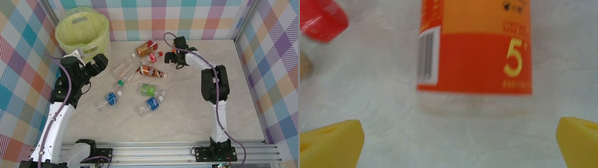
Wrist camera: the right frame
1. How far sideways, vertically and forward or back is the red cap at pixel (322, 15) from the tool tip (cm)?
left by 8 centimeters / up by 4 centimeters / forward by 4 centimeters
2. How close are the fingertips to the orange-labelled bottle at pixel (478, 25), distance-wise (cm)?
5 centimeters
